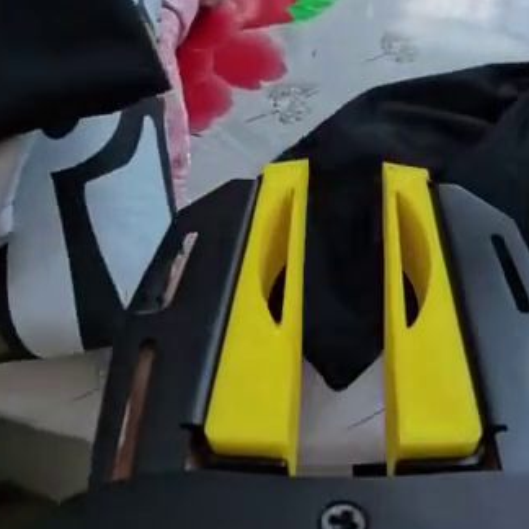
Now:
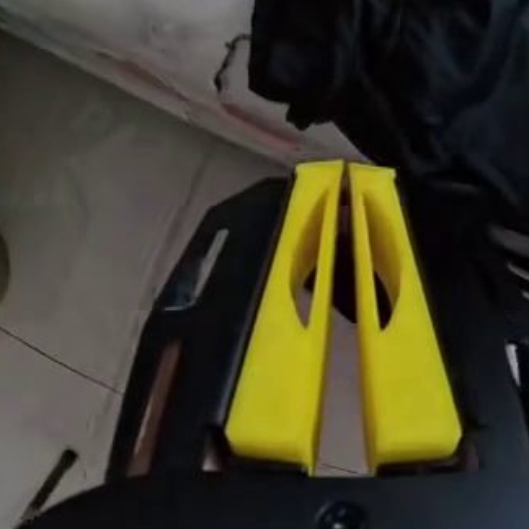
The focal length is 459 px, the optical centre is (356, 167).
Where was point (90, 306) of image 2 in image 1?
out of view
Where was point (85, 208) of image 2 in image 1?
hidden
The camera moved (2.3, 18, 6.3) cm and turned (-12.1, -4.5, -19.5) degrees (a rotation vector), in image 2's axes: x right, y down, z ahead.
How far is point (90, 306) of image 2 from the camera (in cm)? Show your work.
In image 1: out of view, so can't triangulate
Depth by eye ≈ 87.2 cm
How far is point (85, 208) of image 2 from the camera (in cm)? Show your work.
In image 1: hidden, so can't triangulate
Depth by eye ≈ 89.7 cm
